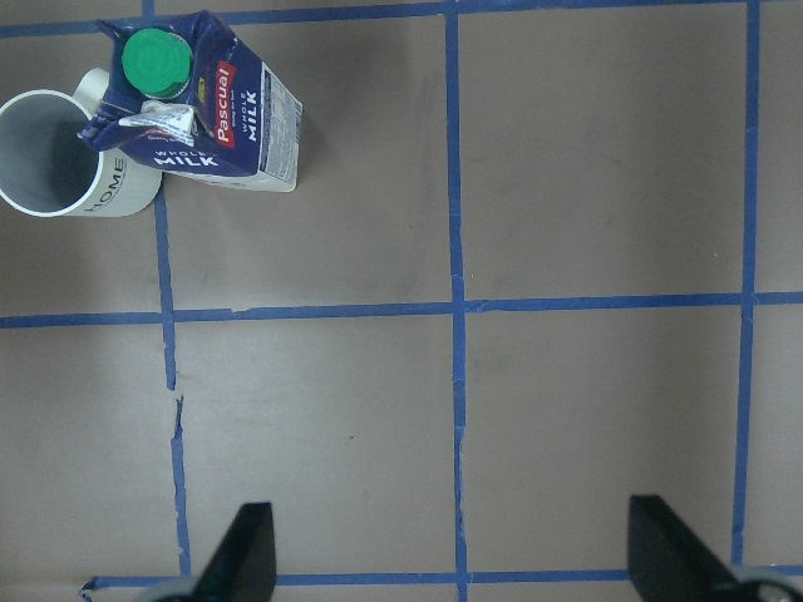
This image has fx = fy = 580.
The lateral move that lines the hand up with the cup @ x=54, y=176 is 11.2 in to the left.
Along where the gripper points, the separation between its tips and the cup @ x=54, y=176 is 12.0 in.
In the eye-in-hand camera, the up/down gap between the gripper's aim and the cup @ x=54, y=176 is 4.8 in up.
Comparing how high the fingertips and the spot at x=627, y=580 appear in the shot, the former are higher.
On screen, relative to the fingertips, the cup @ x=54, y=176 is higher.
